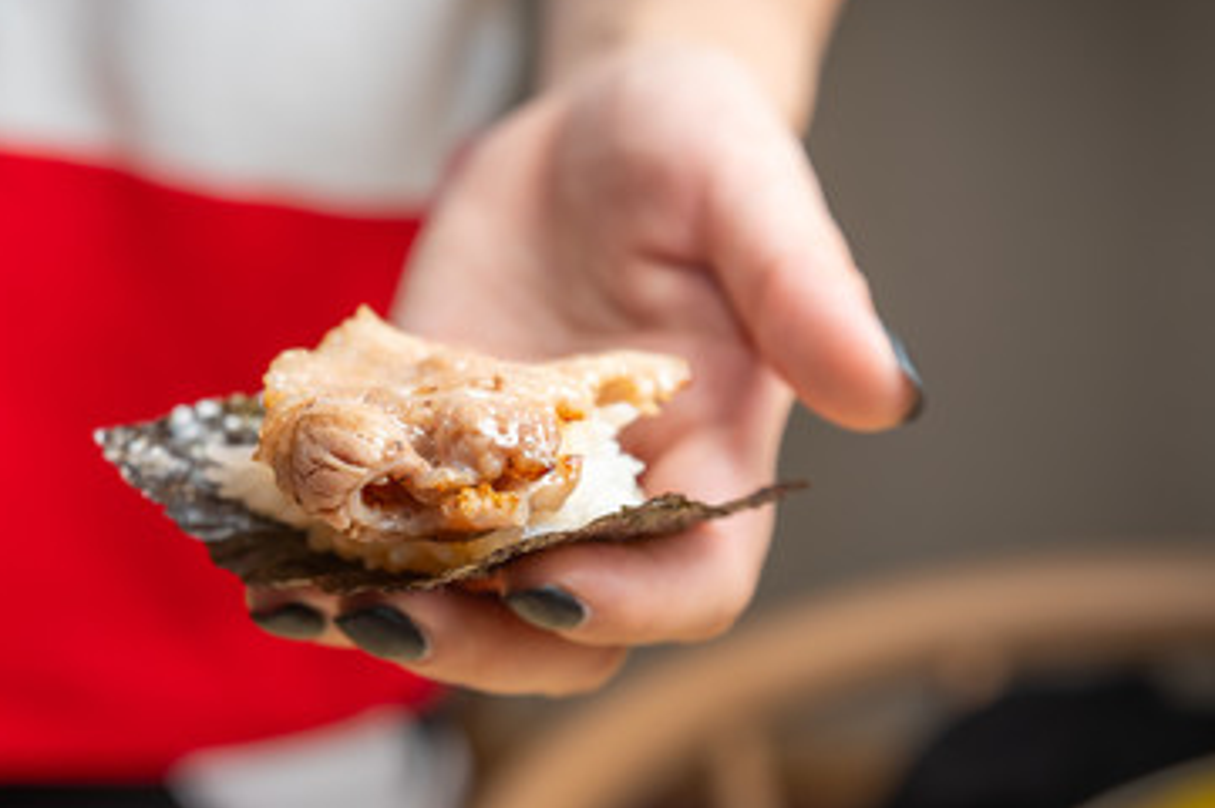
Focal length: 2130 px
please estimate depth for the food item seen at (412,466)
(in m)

0.311 m

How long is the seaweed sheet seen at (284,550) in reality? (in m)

0.111 m

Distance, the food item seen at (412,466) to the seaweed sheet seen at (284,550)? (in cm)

3.6 cm

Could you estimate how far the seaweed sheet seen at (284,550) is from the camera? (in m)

0.338 m

